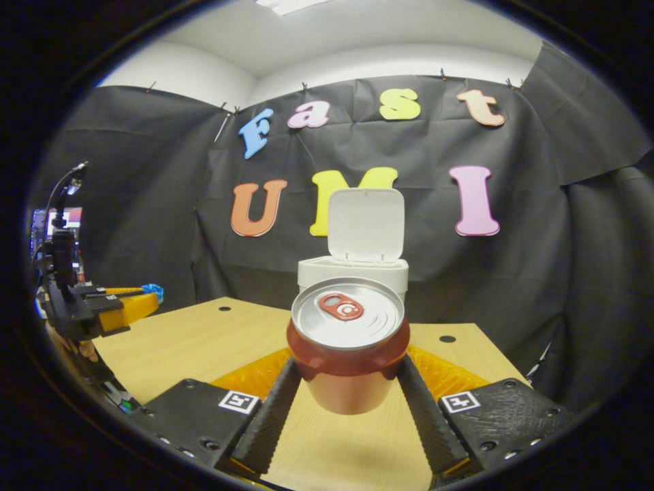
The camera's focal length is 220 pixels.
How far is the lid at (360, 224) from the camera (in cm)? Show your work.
Actual size ≈ 18.8 cm
Edges: (328, 224), (404, 225)
Size in the image = √((404 - 328)² + (225 - 224)²) = 76 px
Depth = focal length · actual size / size in the image = 220 · 18.8 / 76 = 54.4 cm
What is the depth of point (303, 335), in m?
0.10
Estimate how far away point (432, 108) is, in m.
0.72
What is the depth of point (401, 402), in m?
0.32
